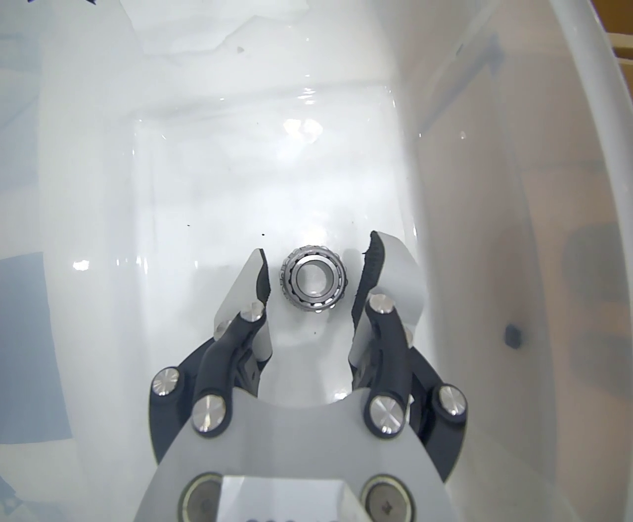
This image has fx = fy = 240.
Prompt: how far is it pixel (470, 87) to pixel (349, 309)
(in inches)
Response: ~4.7 inches

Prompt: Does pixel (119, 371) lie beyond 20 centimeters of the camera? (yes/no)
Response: No

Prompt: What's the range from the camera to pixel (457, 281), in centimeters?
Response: ~11.4 centimeters

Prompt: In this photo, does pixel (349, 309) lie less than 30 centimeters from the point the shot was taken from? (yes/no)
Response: Yes

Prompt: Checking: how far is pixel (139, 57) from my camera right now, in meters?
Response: ~0.145 meters

